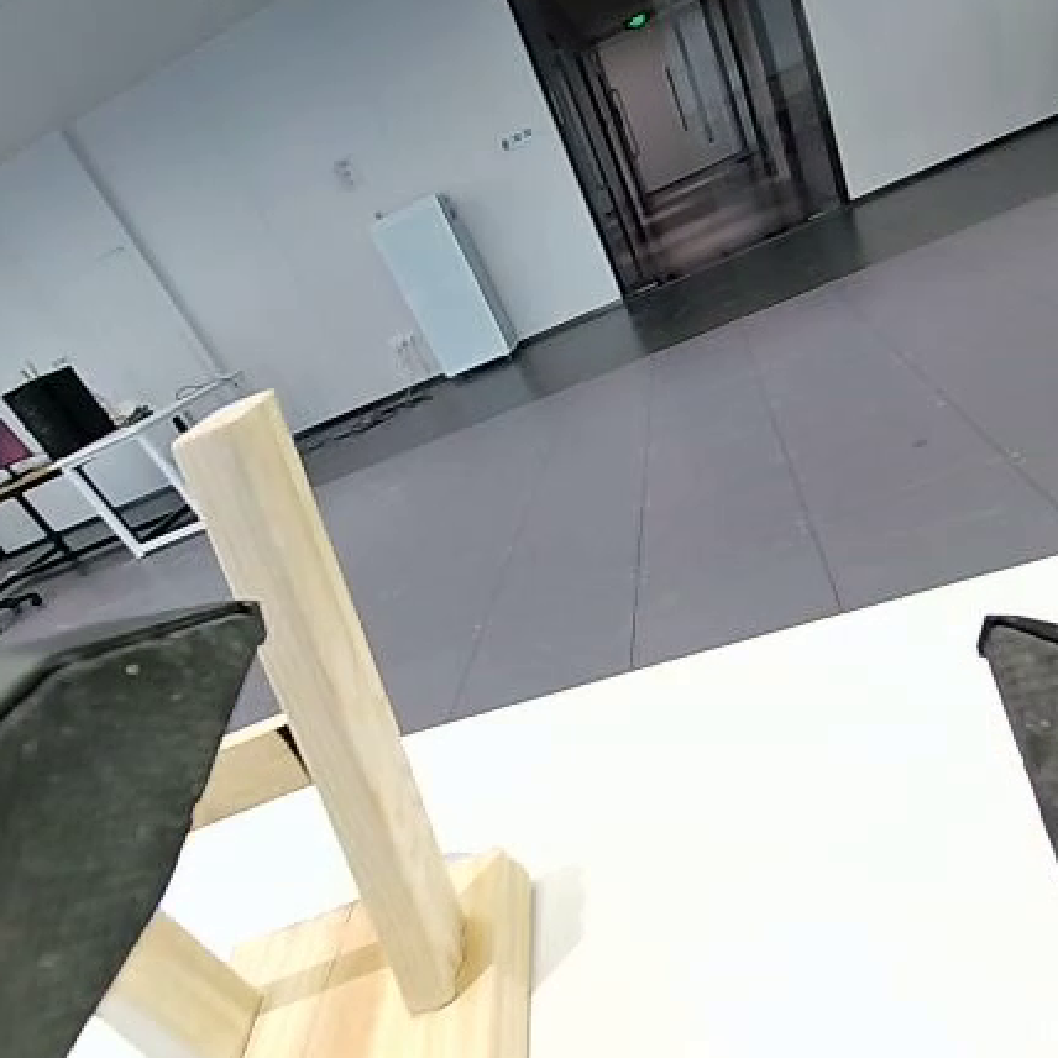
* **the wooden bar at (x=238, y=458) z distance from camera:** 0.21 m
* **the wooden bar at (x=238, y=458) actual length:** 0.21 m
